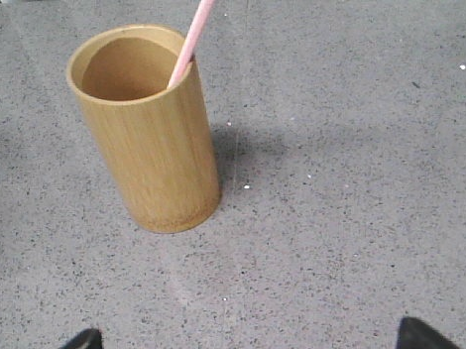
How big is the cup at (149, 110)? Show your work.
True span ≈ 14.7 cm
Edges: (113, 30), (199, 222)
Span in pixels = sqrt((199 - 113)^2 + (222 - 30)^2) = 210 px
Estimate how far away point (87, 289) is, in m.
0.359
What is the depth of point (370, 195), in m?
0.393
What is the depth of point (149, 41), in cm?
32.4
